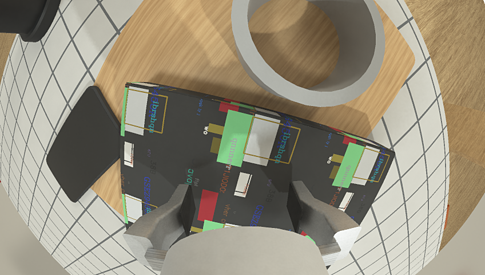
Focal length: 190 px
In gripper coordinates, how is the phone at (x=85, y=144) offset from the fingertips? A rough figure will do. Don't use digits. Fifteen centimetres to the left / two centimetres up / four centimetres forward
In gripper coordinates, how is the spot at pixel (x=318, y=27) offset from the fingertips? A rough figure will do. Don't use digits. Six centimetres to the right / eleven centimetres up / five centimetres forward
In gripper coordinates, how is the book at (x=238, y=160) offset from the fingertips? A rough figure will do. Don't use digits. Zero centimetres to the left / two centimetres up / one centimetre forward
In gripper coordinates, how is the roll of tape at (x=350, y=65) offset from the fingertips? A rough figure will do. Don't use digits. Eight centimetres to the right / eight centimetres up / two centimetres forward
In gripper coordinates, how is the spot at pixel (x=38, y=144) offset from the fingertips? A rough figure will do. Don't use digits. Twenty-eight centimetres to the left / one centimetre up / five centimetres forward
